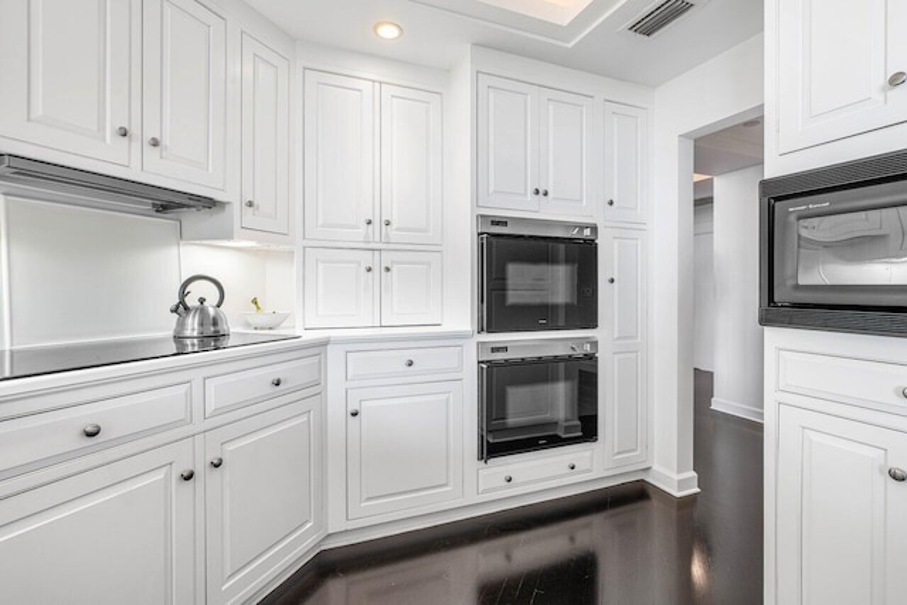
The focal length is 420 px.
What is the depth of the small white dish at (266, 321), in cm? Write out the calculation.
Edges: (242, 315), (289, 315)
Actual size ~ 24.3 cm
Size in pixels = 289 - 242 = 47 px
Distance = focal length * actual size / size in pixels = 420 * 24.3 / 47 = 217.1 cm
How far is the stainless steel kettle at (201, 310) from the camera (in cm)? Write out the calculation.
Edges: (199, 274), (199, 338)
Actual size ~ 28.2 cm
Size in pixels = 338 - 274 = 64 px
Distance = focal length * actual size / size in pixels = 420 * 28.2 / 64 = 185.1 cm
